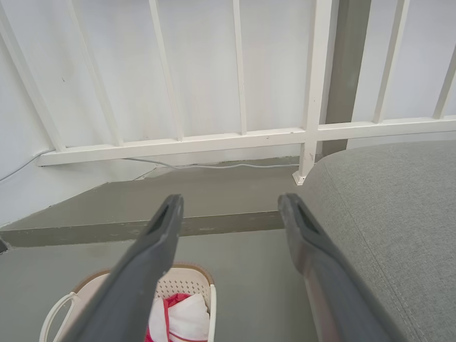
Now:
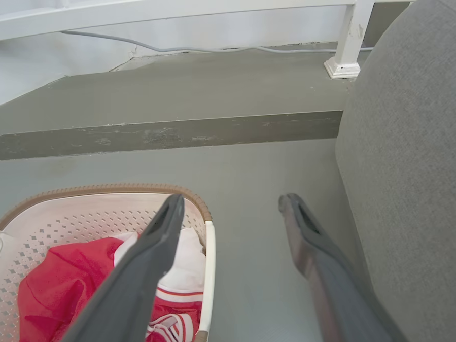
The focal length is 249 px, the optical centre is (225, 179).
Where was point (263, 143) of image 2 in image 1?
[251, 232]
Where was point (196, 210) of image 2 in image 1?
[203, 277]
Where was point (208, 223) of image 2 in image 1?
[211, 285]
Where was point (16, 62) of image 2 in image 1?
[75, 174]
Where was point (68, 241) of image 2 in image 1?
hidden
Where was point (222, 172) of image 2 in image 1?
[221, 255]
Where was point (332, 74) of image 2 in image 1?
[298, 183]
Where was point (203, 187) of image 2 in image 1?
[207, 266]
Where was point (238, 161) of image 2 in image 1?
[232, 246]
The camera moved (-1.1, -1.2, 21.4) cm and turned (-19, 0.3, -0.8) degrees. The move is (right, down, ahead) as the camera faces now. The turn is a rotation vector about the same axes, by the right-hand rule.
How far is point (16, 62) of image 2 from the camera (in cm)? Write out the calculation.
In image 1: (75, 174)
Lens distortion: too large to triangulate
Depth ~ 59.7 cm
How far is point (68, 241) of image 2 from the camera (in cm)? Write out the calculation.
In image 1: hidden, so can't triangulate
Depth ~ 37.6 cm
